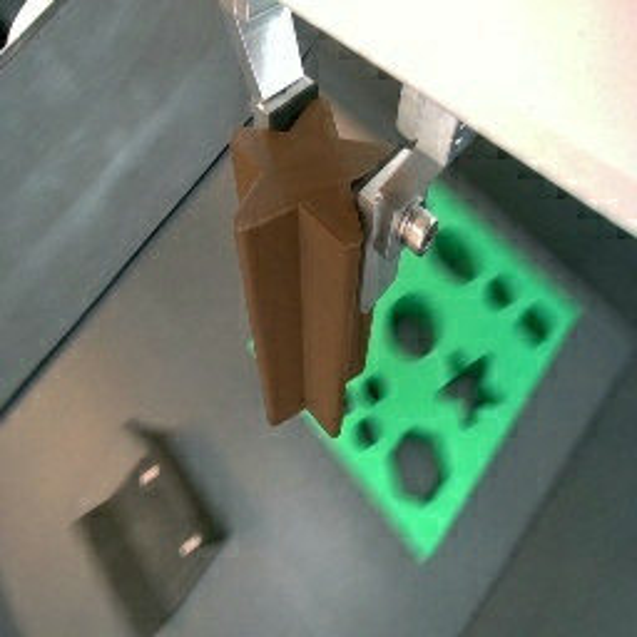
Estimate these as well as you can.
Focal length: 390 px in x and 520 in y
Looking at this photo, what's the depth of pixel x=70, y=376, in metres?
0.486 m.
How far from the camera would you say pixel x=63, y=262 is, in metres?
0.480 m.
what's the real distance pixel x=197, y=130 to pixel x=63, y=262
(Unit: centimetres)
21.1 cm.
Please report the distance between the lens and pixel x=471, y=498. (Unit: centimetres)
39.0 cm.
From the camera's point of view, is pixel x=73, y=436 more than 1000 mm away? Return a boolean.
False
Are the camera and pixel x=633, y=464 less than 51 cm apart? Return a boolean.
True
